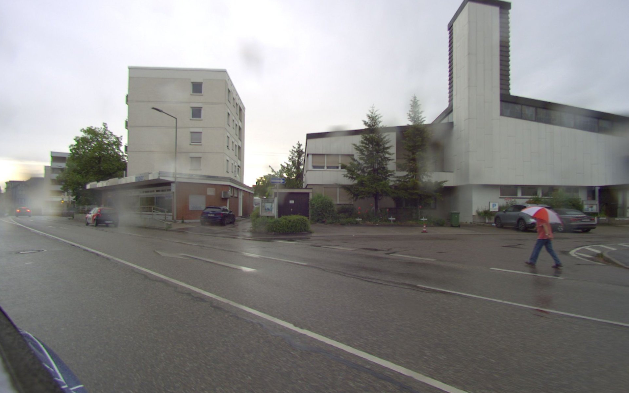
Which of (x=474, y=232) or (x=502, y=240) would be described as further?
(x=474, y=232)

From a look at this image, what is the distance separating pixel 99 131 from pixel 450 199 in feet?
171

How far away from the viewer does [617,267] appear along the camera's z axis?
28.9 ft

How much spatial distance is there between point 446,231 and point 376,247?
342 inches

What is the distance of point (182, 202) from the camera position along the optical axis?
2678 cm

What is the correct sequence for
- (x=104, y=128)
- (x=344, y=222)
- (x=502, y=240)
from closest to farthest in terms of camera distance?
(x=502, y=240) → (x=344, y=222) → (x=104, y=128)

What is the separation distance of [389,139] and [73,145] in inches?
1837

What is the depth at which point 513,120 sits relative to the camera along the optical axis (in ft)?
85.4

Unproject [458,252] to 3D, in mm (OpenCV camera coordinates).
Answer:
(4746, 1811, 10924)

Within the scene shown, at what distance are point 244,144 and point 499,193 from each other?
3638 cm

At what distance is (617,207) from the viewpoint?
27318 millimetres

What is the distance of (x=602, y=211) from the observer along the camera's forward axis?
25.2 meters

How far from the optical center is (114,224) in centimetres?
2440

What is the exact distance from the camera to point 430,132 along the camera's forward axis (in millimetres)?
23864

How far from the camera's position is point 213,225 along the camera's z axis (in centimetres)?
2498

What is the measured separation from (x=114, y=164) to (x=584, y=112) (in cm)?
5647

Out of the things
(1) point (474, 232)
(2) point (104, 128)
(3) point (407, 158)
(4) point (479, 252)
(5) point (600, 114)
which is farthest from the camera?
(2) point (104, 128)

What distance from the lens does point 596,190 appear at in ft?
85.5

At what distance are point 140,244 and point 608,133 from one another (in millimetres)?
33915

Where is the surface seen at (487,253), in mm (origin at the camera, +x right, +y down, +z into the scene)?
(5742, 1834, 10952)

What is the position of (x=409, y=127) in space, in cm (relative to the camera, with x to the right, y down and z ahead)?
(807, -570, 2791)

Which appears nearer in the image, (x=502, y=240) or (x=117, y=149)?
(x=502, y=240)
